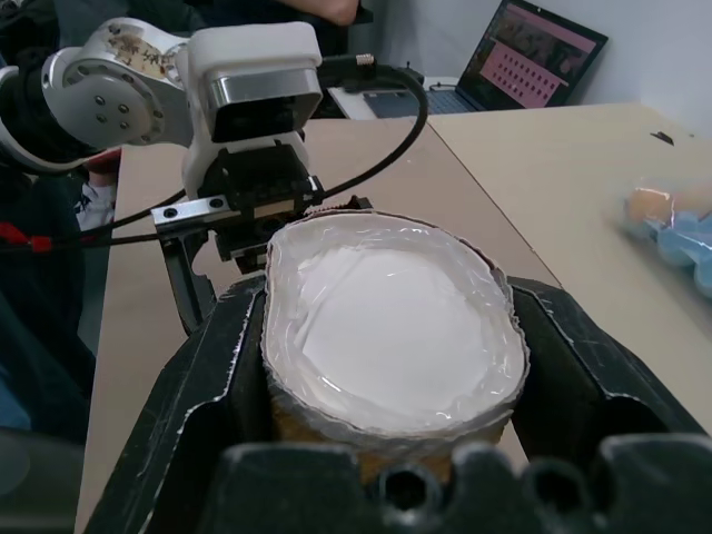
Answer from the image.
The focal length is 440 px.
The spot at pixel column 116, row 38 lies at roughly 23.4 centimeters from the camera.
The spot at pixel column 397, row 235 and the spot at pixel column 85, row 122 differ in depth, and the closer of them is the spot at pixel column 397, row 235.
Seen from the camera, the spot at pixel column 211, row 41 lies at a depth of 15.3 centimeters.
Looking through the camera, the spot at pixel column 273, row 43 is about 15.6 centimeters away.
The estimated depth of the spot at pixel column 389, row 379 from the camera is 7.1 centimeters.
Relative to the camera, the spot at pixel column 329, row 443 sits at a depth of 6.6 centimeters.
Between the spot at pixel column 397, row 235 and the spot at pixel column 273, row 43, the distance is 10.1 centimeters.
